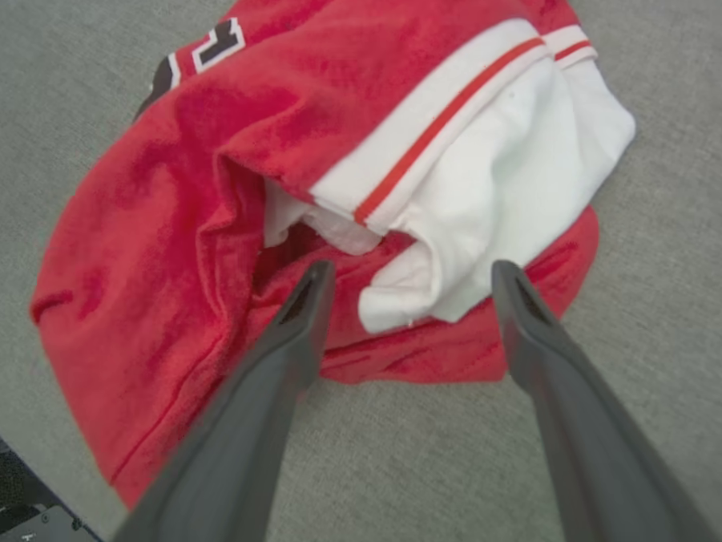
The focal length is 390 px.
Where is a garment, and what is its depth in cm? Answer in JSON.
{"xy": [377, 68], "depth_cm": 10.8}
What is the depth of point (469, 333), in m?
0.131
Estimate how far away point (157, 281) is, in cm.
9.5
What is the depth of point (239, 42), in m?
0.127
